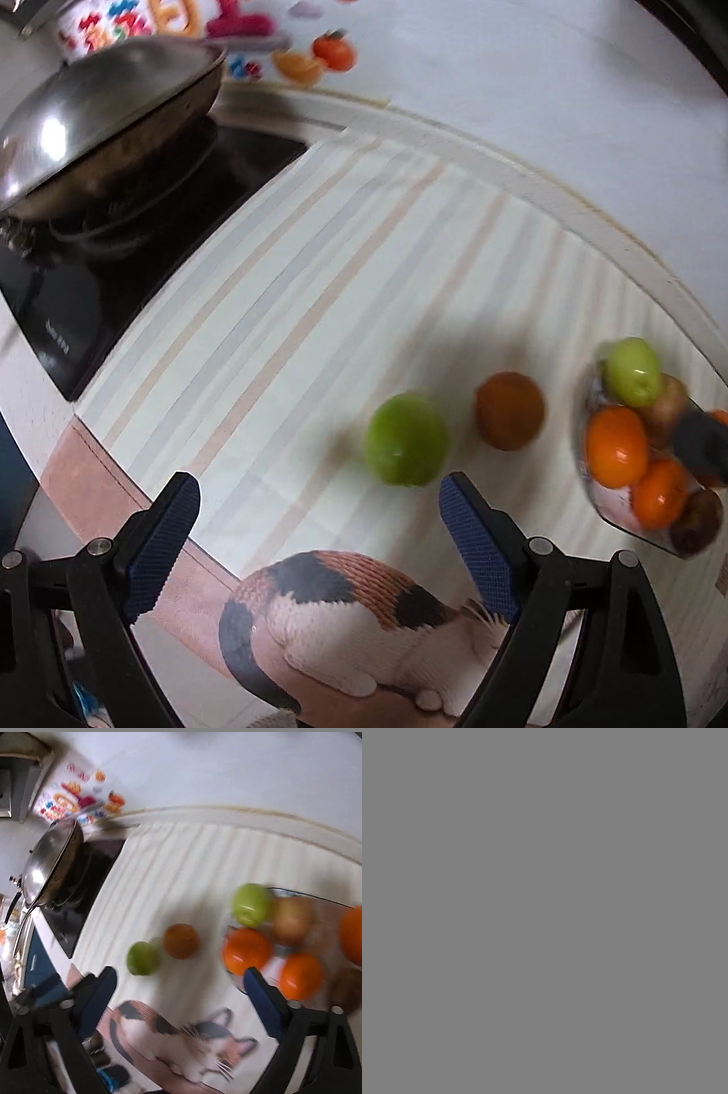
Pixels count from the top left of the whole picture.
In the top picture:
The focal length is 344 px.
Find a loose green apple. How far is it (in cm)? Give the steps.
Pixel: (406, 440)
Endpoints: (391, 485), (423, 395)
Apparent span = √((423 - 391)² + (485 - 395)²) = 96 px
Actual span ≈ 5.9 cm
Depth = focal length × actual span / apparent span = 344 × 5.9 / 96 = 21.1 cm
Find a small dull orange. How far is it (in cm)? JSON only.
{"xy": [509, 410], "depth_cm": 19.6}
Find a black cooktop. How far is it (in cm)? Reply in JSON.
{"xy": [113, 269], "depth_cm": 31.7}
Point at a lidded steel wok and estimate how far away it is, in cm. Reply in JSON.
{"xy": [91, 129], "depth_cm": 17.8}
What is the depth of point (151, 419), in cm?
26.6
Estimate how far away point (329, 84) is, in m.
0.322
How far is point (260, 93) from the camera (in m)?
0.371
